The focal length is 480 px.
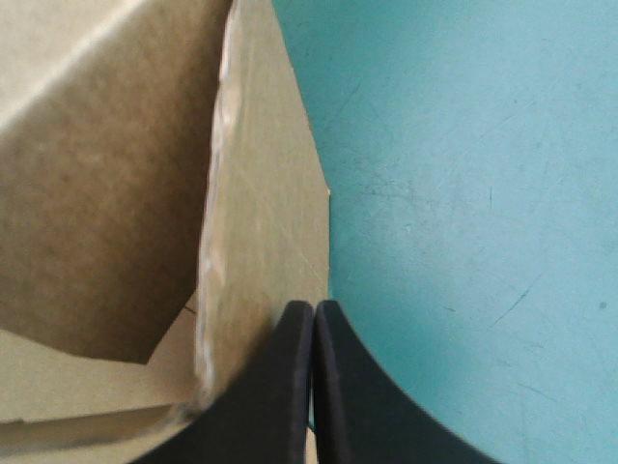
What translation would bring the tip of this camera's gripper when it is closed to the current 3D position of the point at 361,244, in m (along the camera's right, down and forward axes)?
(0.028, -0.013, 0.141)

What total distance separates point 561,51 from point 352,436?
27.3 cm

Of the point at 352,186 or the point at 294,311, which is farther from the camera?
the point at 352,186

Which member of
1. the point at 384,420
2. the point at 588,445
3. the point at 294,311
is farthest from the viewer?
the point at 588,445

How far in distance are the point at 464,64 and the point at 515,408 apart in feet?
0.610

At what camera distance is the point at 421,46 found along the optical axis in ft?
0.932

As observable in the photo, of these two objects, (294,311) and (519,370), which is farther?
(519,370)

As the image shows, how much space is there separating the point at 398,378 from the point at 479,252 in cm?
7.8

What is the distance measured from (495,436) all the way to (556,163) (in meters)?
0.143

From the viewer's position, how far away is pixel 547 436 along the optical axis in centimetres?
23.0

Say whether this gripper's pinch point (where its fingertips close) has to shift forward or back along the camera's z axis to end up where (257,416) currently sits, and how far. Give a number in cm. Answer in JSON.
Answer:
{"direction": "back", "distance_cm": 5.2}

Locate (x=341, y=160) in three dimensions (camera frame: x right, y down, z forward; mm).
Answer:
(19, -28, 276)

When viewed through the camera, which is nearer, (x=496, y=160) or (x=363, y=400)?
(x=363, y=400)

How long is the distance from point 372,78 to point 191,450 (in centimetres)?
25.5

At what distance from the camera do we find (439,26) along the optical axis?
0.285m

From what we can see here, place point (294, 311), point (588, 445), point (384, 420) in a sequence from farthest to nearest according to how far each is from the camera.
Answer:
point (588, 445) → point (294, 311) → point (384, 420)

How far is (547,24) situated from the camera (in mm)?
274

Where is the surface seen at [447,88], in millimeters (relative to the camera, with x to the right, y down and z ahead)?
(80, -70, 276)

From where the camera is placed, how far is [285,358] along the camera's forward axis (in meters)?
0.090

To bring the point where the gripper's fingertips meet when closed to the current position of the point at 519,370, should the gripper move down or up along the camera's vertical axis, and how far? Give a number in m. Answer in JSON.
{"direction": "down", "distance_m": 0.048}

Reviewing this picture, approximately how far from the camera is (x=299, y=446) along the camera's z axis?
0.063 metres

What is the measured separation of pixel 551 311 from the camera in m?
0.243

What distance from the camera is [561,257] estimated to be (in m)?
0.248

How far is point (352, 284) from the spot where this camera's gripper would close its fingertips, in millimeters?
140

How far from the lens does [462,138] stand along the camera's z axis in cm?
26.8

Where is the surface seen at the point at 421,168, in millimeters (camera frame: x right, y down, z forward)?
(64, -23, 268)

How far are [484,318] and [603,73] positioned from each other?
0.490 feet
